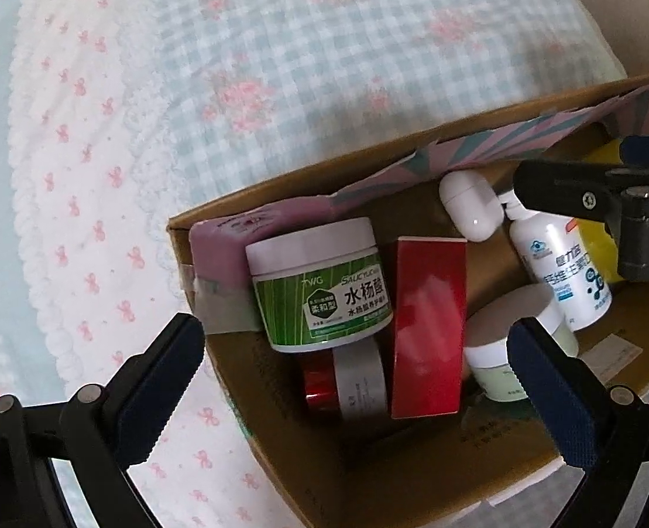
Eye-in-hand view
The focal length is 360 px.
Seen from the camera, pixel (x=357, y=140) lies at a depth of 214 millimeters.
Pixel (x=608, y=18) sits 303 millimeters from the camera.
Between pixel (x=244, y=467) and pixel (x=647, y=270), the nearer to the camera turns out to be pixel (x=647, y=270).
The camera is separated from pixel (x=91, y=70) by 215 millimeters.
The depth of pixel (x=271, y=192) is 132 millimeters.
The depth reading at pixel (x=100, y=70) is 215 millimeters.
